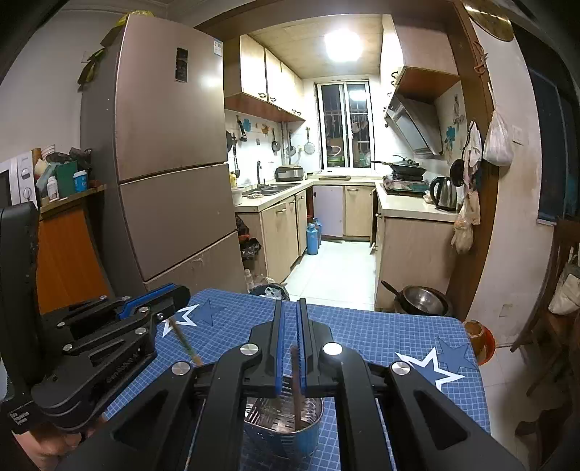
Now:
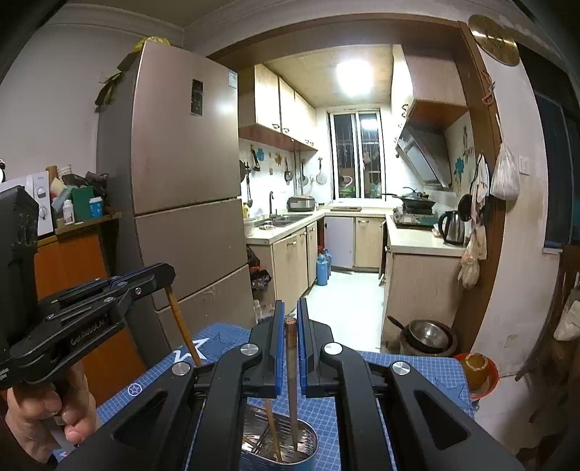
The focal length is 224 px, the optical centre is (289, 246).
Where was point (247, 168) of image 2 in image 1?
[234, 138]
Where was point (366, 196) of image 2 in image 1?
[355, 165]
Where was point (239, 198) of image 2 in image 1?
[227, 164]
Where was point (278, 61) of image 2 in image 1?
[264, 32]
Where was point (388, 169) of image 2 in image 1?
[377, 138]
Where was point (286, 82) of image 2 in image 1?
[272, 53]
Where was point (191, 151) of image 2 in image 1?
[176, 117]
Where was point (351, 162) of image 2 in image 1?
[340, 132]
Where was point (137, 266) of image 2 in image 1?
[124, 237]
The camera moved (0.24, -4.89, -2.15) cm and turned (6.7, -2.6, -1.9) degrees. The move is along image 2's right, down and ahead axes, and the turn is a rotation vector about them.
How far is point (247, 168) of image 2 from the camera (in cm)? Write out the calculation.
Same point in image 1: (234, 138)
Lens distortion: too large to triangulate
Depth ≈ 214.3 cm
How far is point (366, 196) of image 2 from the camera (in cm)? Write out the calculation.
Same point in image 1: (355, 165)
Lens distortion: too large to triangulate
Depth ≈ 306.2 cm
